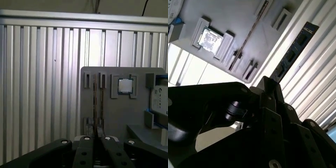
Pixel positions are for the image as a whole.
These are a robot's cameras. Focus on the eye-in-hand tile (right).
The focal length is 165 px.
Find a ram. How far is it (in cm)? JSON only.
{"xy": [295, 49], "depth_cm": 14.3}
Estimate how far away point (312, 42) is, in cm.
31.2
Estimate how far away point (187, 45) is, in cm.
31.0
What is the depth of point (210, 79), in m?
0.351
